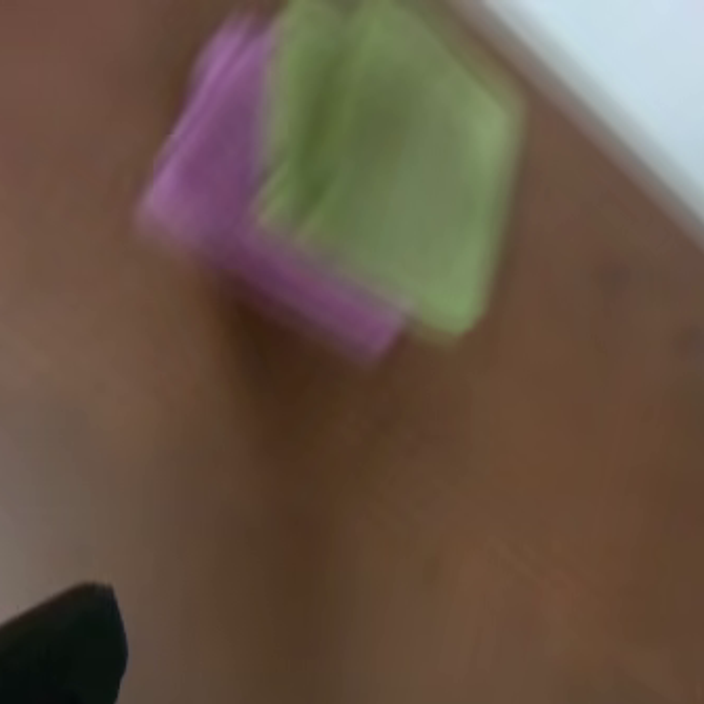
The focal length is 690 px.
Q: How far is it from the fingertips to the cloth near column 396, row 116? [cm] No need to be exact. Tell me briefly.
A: Roughly 29 centimeters.
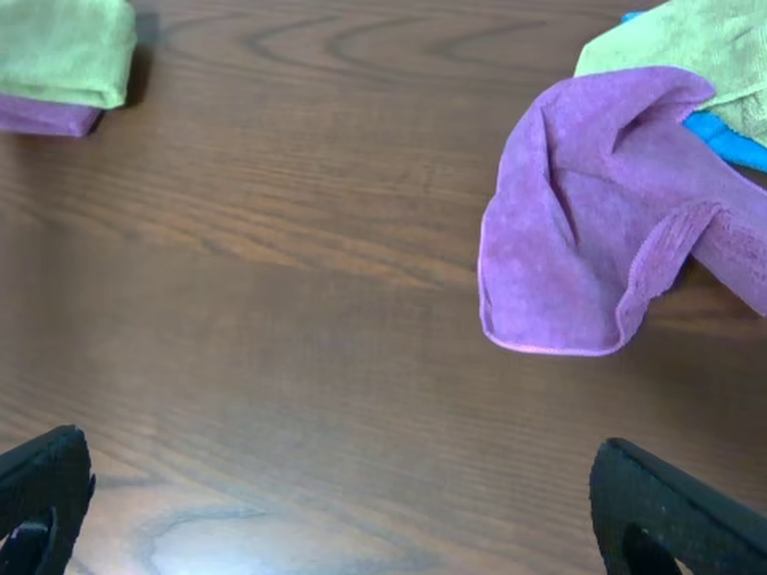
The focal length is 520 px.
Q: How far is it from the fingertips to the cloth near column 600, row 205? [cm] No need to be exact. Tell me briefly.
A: Roughly 37 centimeters.
